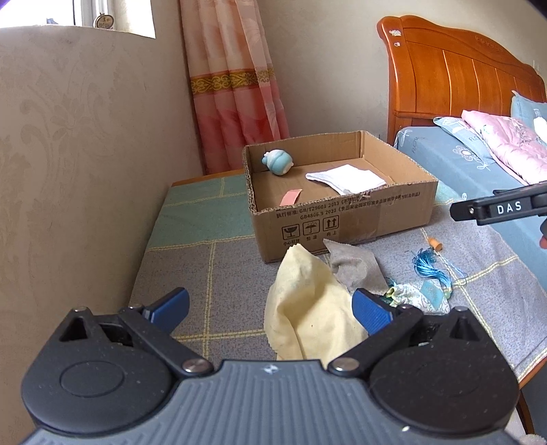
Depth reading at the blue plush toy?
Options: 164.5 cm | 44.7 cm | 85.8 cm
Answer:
44.7 cm
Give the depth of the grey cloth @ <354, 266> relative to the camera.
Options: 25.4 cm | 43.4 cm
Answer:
25.4 cm
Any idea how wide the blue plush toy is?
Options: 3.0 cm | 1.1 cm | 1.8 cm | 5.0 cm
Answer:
5.0 cm
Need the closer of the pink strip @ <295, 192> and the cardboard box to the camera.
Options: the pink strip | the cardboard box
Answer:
the cardboard box
